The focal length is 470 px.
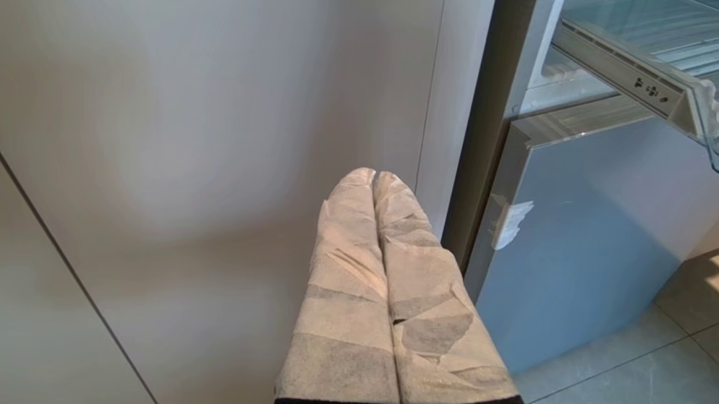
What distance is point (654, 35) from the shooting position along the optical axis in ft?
2.204

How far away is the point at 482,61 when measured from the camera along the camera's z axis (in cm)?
62.0

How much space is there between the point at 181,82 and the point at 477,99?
395 mm

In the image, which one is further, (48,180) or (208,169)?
(208,169)

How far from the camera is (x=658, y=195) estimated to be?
82.8 cm

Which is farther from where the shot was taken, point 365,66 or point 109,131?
point 365,66

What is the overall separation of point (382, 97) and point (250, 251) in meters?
0.265

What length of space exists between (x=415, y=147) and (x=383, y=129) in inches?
2.54

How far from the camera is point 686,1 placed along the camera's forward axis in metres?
0.703

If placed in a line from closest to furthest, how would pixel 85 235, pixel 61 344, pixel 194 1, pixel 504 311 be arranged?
1. pixel 194 1
2. pixel 85 235
3. pixel 61 344
4. pixel 504 311

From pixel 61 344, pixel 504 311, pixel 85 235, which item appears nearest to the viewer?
pixel 85 235

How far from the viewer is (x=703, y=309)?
1.396m

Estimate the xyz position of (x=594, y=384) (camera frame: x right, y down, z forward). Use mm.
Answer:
(595, 465, 1217)

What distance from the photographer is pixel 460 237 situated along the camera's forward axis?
799mm

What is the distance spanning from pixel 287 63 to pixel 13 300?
0.409 m

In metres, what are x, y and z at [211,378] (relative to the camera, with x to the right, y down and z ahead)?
(-0.258, 0.306, 0.793)

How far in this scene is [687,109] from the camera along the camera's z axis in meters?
0.496

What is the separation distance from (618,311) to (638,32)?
2.489 ft

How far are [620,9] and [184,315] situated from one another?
72.8 centimetres

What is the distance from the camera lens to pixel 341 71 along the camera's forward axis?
0.504m

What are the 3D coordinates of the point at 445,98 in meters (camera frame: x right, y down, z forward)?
(0.105, -0.128, 0.595)

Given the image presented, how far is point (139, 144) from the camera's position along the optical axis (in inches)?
17.93

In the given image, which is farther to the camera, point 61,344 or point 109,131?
point 61,344
